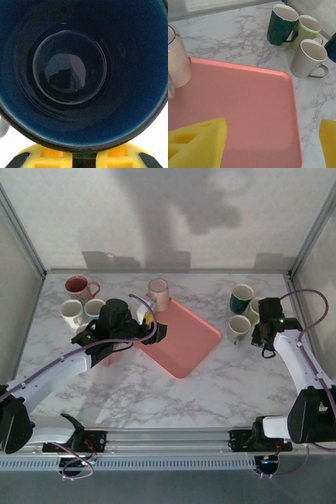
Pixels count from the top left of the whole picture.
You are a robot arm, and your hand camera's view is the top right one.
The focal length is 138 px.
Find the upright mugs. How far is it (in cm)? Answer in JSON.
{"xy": [309, 57], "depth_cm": 34.7}
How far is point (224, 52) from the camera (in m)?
0.407
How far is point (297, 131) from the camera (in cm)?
33.1
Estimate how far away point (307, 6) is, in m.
0.681
